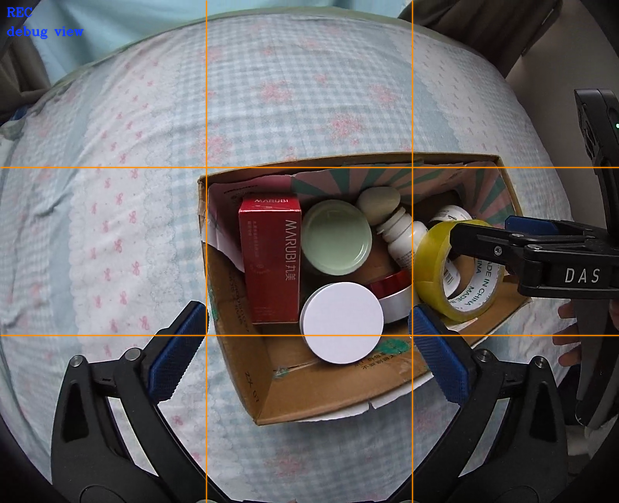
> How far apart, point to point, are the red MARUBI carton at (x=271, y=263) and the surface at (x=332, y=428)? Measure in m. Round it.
0.21
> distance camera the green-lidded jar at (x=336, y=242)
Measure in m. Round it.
0.21
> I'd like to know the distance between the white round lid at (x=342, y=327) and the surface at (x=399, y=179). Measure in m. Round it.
0.14
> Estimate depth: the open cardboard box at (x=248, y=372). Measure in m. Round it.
0.14
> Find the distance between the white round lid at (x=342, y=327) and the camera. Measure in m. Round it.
0.18
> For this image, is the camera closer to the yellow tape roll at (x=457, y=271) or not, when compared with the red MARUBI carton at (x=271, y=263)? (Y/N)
N
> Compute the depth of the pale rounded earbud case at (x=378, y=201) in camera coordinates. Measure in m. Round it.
0.22
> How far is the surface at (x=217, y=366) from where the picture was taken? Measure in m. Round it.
0.20
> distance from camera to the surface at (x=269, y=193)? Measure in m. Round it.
0.18
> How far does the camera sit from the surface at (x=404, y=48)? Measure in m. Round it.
0.36
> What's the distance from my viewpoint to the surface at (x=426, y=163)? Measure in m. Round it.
0.19
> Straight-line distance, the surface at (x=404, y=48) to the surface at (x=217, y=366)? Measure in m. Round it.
0.64
